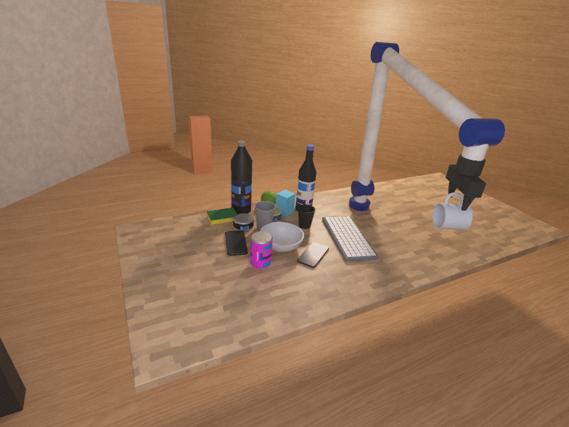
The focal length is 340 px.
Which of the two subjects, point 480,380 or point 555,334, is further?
point 555,334

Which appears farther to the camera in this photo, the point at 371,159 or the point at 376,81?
the point at 371,159

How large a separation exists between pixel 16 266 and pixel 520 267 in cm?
334.3

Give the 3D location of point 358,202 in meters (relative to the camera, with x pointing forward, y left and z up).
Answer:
(1.585, -0.342, 0.052)

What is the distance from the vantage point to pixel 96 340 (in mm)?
1654

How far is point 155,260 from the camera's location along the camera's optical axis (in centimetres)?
116.7

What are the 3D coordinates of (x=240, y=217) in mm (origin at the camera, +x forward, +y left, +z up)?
(1389, 180, -17)

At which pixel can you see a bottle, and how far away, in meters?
(241,179), 1.398 meters

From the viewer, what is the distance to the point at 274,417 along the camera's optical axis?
1393 mm

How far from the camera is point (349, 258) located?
1234mm

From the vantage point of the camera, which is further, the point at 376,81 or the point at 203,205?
the point at 203,205

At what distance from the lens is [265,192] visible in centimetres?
153.1

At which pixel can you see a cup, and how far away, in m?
(305, 216), 1.376 m

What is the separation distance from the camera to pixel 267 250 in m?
1.134

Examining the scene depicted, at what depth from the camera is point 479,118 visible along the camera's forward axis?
0.926m

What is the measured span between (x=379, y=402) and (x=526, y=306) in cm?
125.1

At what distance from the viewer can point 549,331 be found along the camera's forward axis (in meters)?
1.916

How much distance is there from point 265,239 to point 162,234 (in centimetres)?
44.4

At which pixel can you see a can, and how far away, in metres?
(260, 250), 1.124 metres

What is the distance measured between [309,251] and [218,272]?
0.344 m
